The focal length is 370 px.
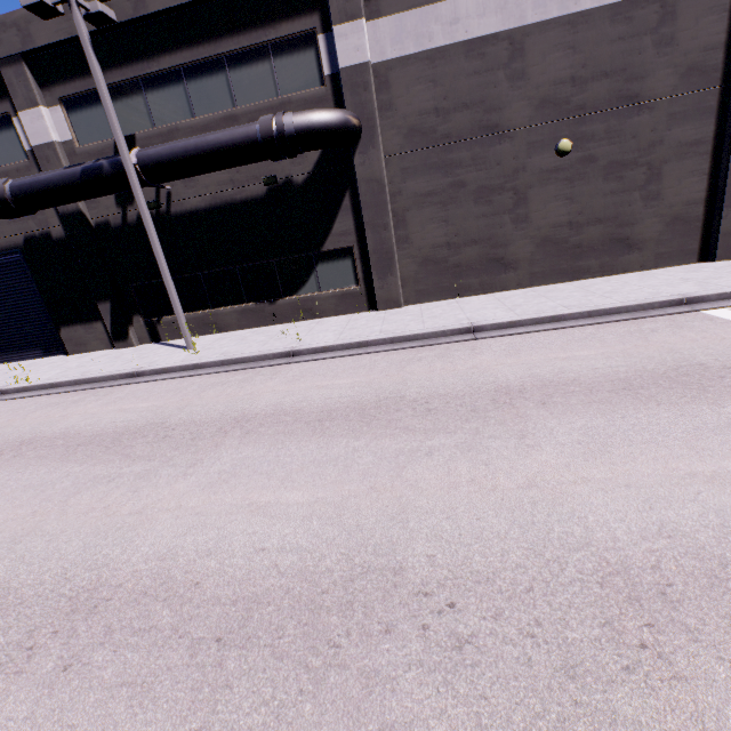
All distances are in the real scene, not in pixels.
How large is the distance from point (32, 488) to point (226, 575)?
15.3ft

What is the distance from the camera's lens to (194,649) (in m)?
3.02

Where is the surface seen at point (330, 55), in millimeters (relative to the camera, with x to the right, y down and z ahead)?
(-1059, -9426, 11109)

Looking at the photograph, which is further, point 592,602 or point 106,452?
point 106,452

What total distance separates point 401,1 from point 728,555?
563 inches

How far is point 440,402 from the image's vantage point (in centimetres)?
640

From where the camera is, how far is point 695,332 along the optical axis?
7387 mm

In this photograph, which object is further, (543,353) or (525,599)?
(543,353)

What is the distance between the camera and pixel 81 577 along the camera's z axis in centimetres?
397

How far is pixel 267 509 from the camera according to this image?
4496 millimetres

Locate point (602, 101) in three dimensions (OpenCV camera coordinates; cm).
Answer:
(702, -783, 1082)

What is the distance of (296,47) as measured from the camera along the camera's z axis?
11234mm

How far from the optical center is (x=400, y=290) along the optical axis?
13.1 metres

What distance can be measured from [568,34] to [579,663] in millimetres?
14523

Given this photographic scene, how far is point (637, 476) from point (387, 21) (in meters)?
13.3

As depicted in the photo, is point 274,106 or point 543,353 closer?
point 543,353

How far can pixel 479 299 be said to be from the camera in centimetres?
1242

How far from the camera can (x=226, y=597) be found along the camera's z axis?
342 centimetres

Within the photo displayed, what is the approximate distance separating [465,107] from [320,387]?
9.87m

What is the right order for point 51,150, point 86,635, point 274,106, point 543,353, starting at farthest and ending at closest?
point 51,150 > point 274,106 > point 543,353 > point 86,635

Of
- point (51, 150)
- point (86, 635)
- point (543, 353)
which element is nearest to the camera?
point (86, 635)

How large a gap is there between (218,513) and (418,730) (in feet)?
10.5

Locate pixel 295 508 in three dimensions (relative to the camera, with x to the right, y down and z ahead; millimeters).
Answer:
(-852, 1739, 4434)
